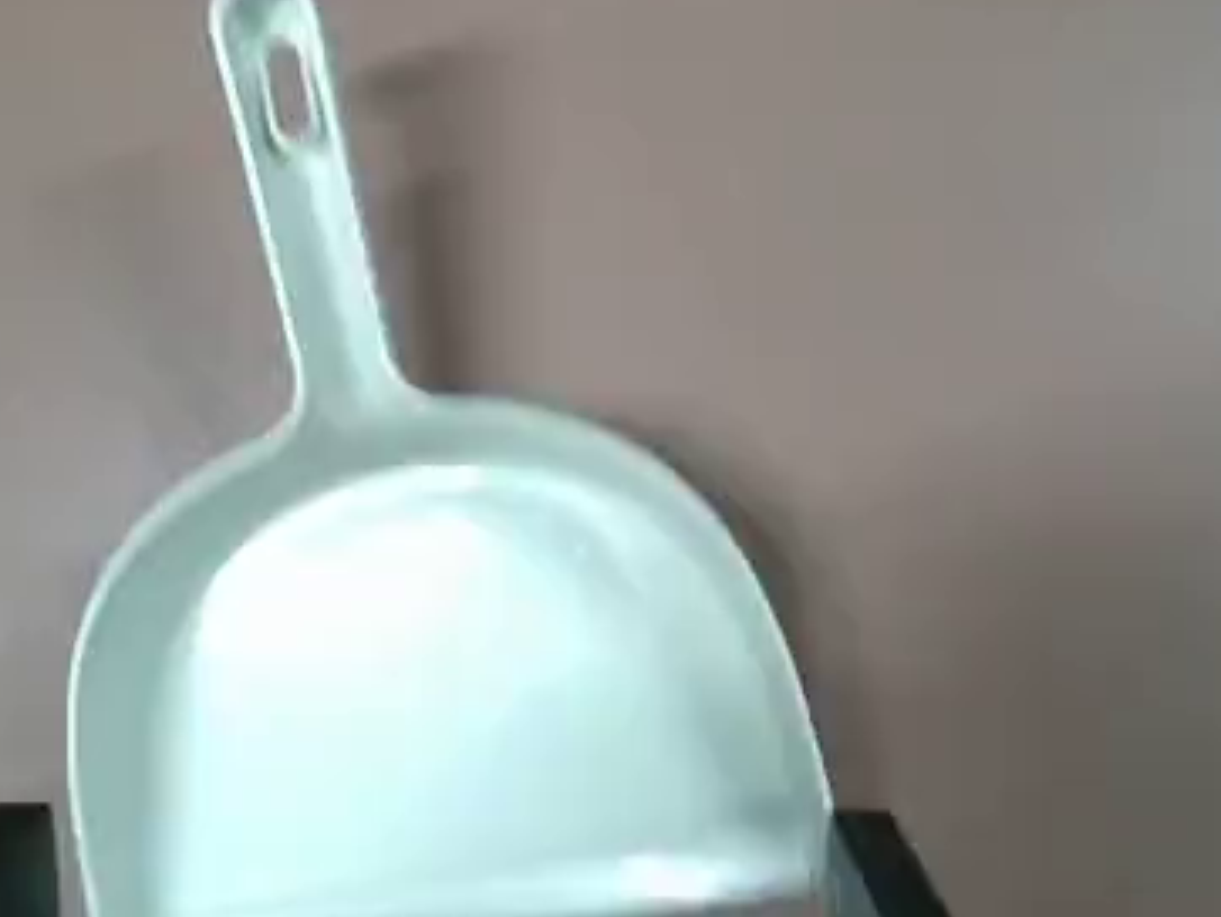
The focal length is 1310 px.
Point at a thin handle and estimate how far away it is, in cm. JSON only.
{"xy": [261, 15], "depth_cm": 36.2}
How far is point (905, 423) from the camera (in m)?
0.430
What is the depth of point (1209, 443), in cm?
42.3
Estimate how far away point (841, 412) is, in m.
0.432
